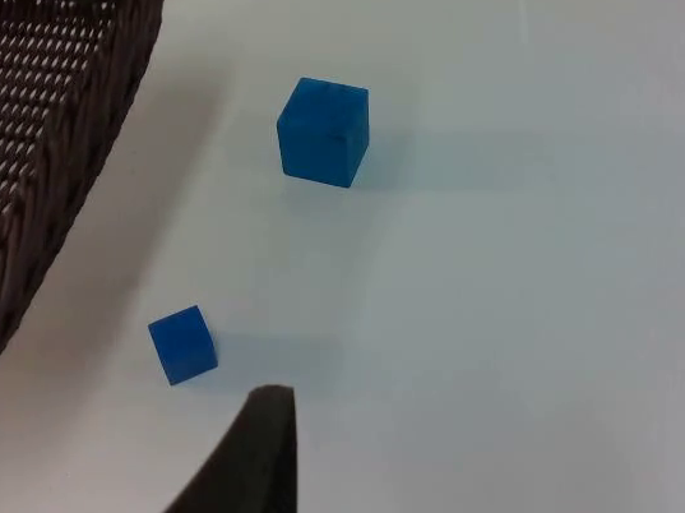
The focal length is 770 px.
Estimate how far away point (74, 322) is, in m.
0.47
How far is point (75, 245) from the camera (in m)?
0.51
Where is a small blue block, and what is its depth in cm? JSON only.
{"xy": [323, 124], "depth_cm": 49.7}
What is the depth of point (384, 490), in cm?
39.2
